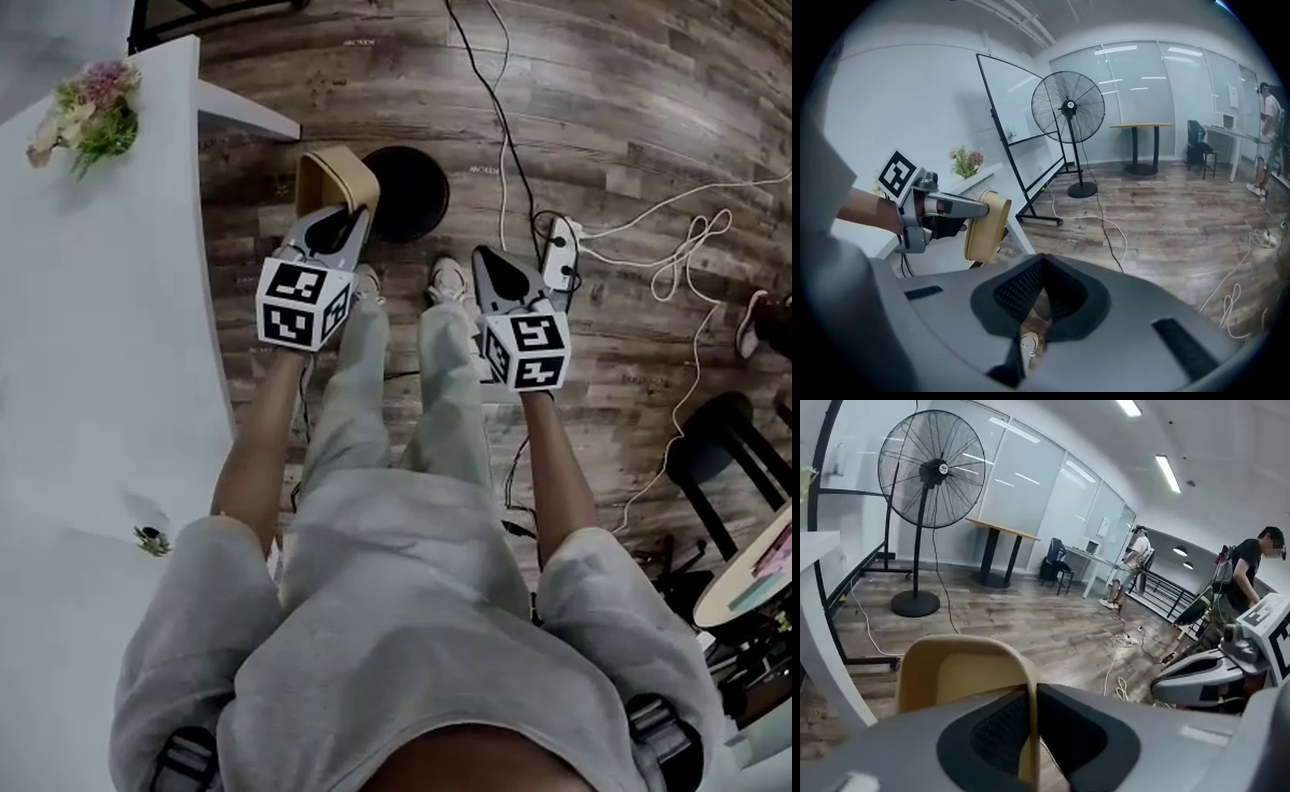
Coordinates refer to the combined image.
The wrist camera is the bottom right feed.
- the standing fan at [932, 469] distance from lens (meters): 0.76
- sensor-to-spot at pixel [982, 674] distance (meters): 0.12
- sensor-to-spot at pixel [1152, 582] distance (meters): 4.65
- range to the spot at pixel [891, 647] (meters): 0.71
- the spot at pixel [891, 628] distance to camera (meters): 0.82
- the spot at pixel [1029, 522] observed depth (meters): 2.77
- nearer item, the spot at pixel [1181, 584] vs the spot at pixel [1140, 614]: spot at pixel [1140, 614]
